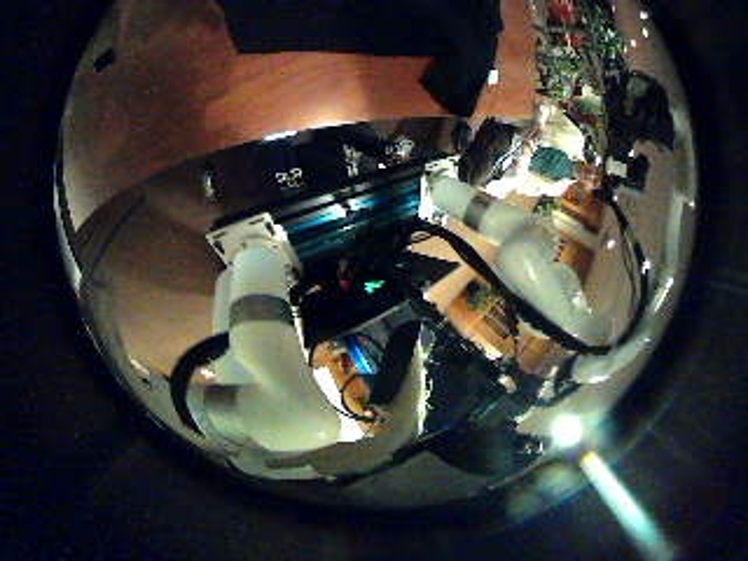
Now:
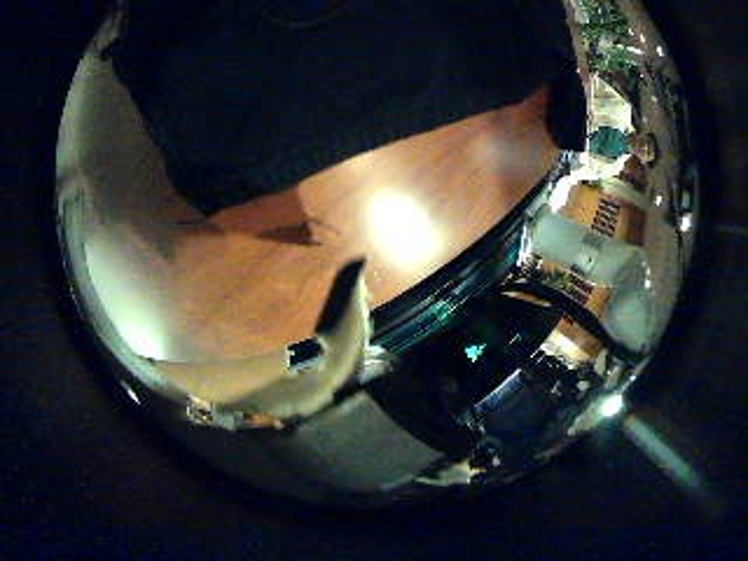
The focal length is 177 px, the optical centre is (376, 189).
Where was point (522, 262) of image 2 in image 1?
[426, 218]
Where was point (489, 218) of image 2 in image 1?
[355, 112]
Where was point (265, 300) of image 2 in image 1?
[235, 101]
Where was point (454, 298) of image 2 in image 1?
[350, 212]
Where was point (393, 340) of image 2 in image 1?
[296, 232]
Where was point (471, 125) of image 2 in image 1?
[343, 59]
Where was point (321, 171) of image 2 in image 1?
[278, 56]
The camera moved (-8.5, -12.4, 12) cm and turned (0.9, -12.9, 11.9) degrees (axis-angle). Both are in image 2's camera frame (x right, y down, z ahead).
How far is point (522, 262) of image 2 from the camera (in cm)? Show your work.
Match in image 1: (426, 218)
Lens distortion: too large to triangulate
Depth by eye: about 30.9 cm
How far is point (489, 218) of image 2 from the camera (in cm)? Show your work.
Match in image 1: (355, 112)
Lens distortion: too large to triangulate
Depth by eye: about 12.1 cm
